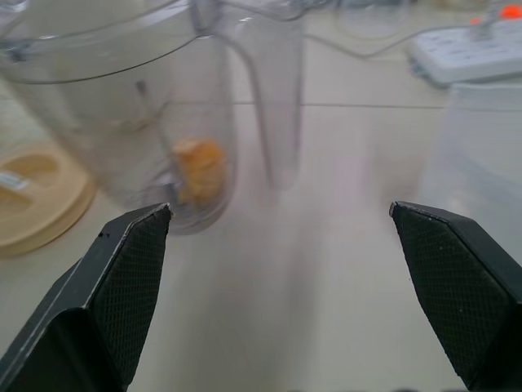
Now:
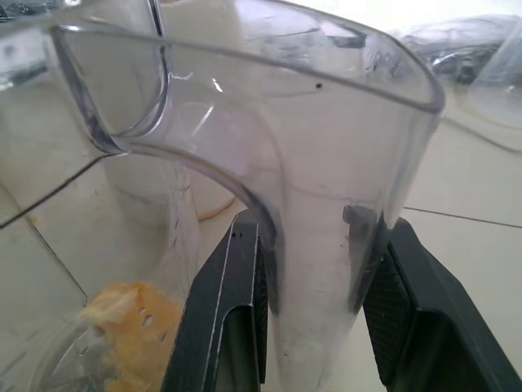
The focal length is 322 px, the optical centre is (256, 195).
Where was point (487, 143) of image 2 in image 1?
[340, 54]
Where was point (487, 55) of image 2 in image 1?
out of view
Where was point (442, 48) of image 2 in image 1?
out of view
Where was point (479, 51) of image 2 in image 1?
out of view
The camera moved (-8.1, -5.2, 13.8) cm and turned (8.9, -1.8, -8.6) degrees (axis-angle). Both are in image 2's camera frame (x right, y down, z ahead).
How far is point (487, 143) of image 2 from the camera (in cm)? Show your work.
In image 1: (340, 54)
Lens distortion: small
Corrected for the turn = (340, 54) rotated by (-8.9, 1.8, 8.6) degrees = (362, 123)
Parallax in x = 362 − 487 = -125 px
Pixels from centre = 362 − 256 = 106 px
Depth = (focal length × move right − pixels from centre × move ahead) ÷ parallax = (322 × (-8.1) − 106 × 13.8) ÷ (-125) = (-2608.2 − 1462.8) ÷ (-125) = -4071 ÷ (-125) = 32.6 cm
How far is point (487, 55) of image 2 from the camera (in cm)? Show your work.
In image 1: out of view, so can't triangulate
Depth by eye ≈ 37.8 cm
